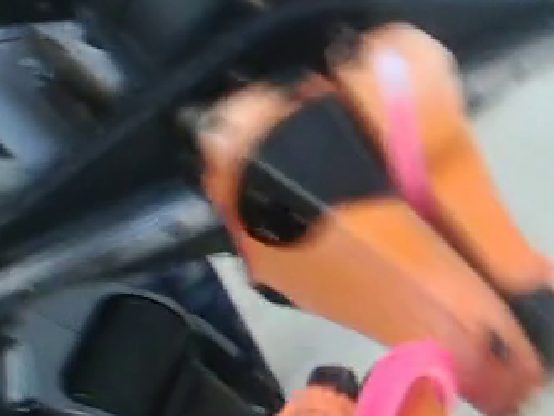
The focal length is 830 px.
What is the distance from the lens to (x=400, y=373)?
107 mm

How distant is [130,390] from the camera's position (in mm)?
476

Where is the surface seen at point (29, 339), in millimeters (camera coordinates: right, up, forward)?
(-131, -70, 463)

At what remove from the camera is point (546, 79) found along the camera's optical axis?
2.383 ft

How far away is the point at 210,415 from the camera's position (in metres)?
0.513

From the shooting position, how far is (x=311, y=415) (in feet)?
0.318

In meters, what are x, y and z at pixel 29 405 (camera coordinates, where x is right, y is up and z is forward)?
(-0.129, -0.104, 0.455)

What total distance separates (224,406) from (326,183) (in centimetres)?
37.9

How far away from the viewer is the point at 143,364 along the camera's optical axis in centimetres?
48.7

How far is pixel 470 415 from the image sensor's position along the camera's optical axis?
50.4 centimetres

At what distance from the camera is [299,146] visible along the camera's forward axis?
0.177 m

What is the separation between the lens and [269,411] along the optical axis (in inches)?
23.69

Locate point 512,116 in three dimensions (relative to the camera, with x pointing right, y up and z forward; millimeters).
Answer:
(209, 82, 719)

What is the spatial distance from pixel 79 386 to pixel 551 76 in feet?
1.607

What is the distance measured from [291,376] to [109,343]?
8.00 inches
